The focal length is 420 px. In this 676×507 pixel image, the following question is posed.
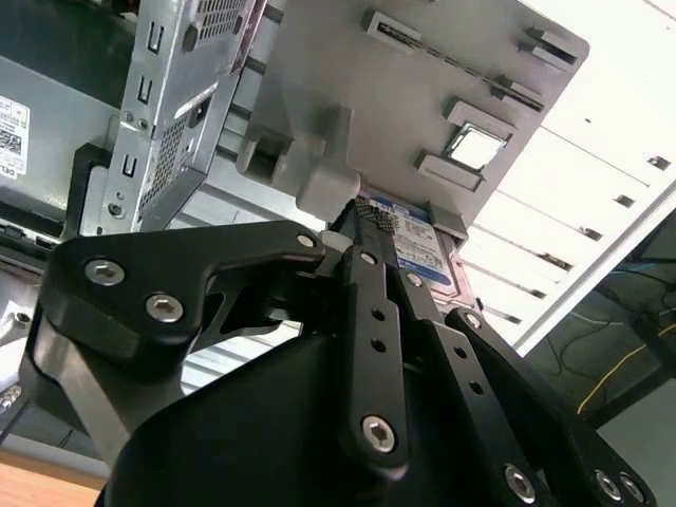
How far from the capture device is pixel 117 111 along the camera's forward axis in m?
0.194

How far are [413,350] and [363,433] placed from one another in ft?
0.142

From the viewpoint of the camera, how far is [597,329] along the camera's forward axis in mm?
1518

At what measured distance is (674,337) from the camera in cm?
145.2

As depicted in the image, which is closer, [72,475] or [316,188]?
[316,188]

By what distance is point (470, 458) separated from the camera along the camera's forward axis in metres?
0.069

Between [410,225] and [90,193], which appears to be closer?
[90,193]

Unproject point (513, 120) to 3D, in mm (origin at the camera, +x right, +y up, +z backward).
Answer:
(143, 105, -334)

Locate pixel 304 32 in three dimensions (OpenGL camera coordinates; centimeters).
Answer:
(-2.3, 16.4, -31.0)

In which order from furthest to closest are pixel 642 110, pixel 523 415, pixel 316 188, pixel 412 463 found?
pixel 642 110
pixel 316 188
pixel 523 415
pixel 412 463

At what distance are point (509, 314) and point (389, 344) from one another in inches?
16.21

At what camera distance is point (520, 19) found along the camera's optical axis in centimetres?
29.8

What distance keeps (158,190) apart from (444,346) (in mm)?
263

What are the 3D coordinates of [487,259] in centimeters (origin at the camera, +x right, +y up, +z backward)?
(15.1, -0.8, -41.8)

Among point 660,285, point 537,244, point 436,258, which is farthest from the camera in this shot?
point 660,285

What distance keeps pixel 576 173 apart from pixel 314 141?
0.759ft

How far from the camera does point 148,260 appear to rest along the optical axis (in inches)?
3.16

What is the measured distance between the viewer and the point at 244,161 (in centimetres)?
32.7

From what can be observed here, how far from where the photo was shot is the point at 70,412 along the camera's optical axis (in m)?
0.080

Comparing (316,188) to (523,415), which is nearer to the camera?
(523,415)

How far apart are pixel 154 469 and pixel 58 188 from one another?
215 millimetres

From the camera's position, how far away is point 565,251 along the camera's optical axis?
408 millimetres

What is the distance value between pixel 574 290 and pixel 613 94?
0.650 feet
